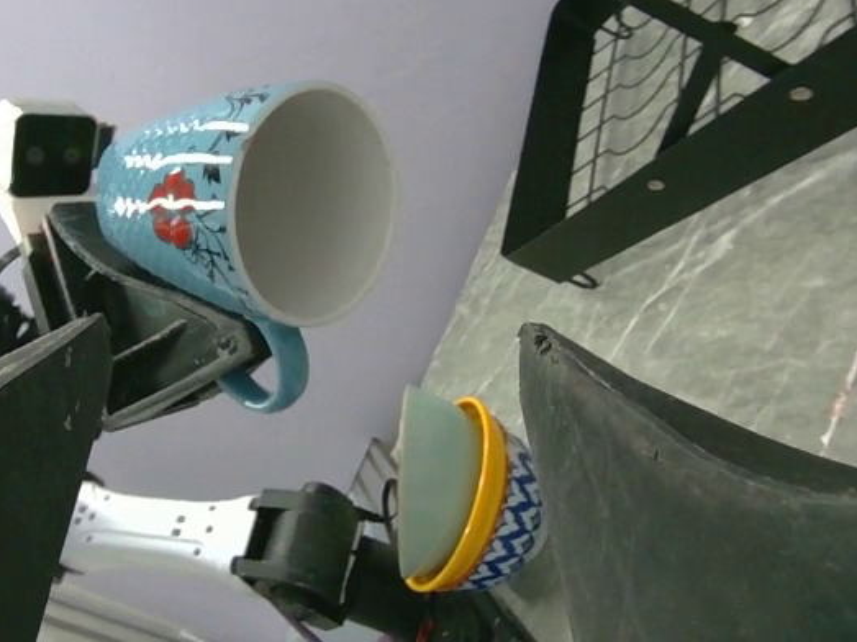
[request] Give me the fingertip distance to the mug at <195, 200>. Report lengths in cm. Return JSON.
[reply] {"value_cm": 8.6}
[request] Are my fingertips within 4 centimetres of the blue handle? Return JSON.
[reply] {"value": false}
